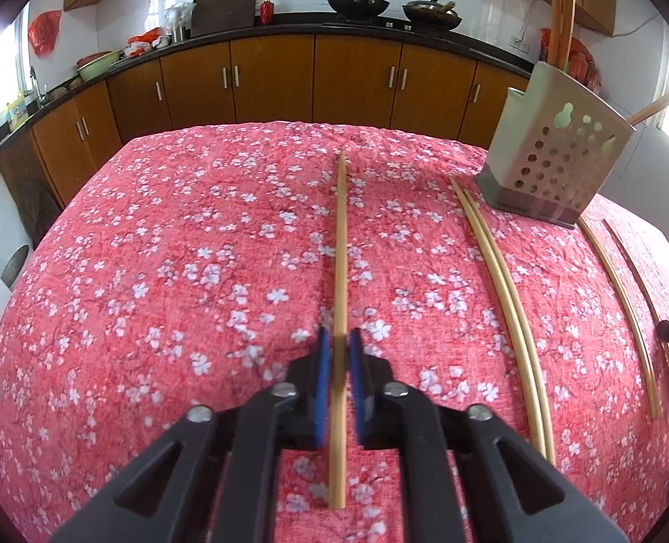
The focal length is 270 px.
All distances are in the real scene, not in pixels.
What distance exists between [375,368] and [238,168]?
8.19 inches

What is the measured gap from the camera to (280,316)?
0.14 m

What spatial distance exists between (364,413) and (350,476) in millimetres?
46

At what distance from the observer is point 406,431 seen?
60mm

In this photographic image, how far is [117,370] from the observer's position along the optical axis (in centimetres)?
10.5

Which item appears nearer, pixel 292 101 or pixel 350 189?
pixel 350 189

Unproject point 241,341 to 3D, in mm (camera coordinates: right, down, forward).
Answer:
(-46, 34, 126)

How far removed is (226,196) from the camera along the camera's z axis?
0.646ft

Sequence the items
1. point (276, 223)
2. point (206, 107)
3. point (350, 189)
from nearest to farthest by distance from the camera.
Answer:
point (276, 223), point (350, 189), point (206, 107)

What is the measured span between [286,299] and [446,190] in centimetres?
17.1

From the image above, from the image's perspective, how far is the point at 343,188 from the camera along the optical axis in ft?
0.67

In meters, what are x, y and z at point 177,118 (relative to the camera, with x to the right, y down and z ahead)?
(-0.803, -0.779, 1.070)

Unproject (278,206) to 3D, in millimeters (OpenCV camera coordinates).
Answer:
(-40, -47, 191)

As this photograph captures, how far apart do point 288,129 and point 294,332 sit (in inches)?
9.56

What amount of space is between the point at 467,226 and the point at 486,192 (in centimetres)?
6.2

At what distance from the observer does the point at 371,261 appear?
0.16m

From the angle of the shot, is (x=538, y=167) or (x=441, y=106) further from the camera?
(x=441, y=106)

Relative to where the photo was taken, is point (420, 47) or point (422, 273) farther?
point (420, 47)

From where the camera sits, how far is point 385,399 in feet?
0.24

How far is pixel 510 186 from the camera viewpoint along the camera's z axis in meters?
0.20

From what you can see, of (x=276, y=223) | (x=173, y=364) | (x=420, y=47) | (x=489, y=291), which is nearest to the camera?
(x=173, y=364)

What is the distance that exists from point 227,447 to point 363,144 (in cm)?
27.7

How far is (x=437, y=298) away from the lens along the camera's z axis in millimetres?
148
